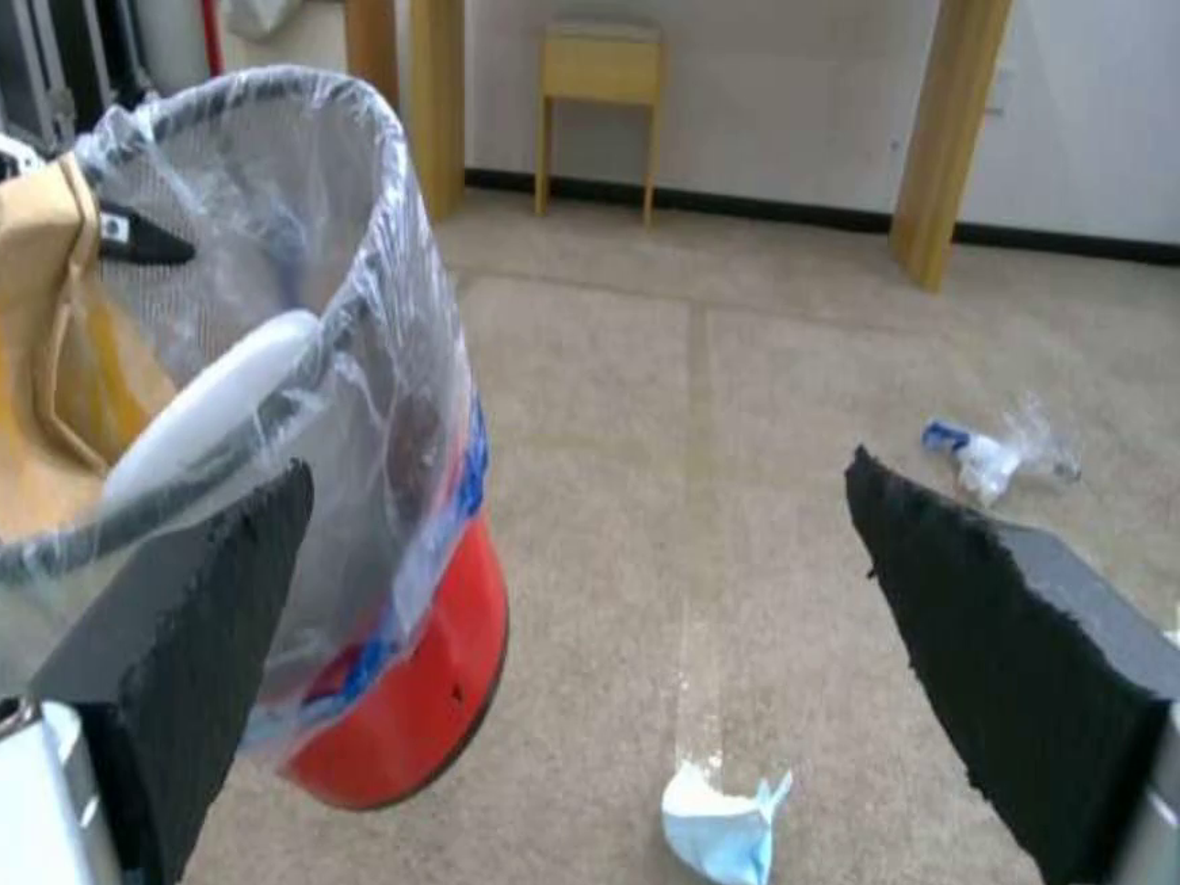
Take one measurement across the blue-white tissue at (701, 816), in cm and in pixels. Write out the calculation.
Actual size ≈ 9.0 cm
Edge pixels: (661, 807), (773, 834)
Size in the image = √((773 − 661)² + (834 − 807)²) = 115 px
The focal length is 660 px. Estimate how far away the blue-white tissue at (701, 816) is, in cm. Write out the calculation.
Distance from the camera = focal length × actual size / size in the image = 660 × 9.0 / 115 = 51.7 cm
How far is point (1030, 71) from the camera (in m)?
1.813
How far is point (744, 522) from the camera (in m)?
0.890
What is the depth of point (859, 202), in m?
2.031
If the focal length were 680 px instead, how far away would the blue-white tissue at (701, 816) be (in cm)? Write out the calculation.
Distance from the camera = focal length × actual size / size in the image = 680 × 9.0 / 115 = 53.2 cm
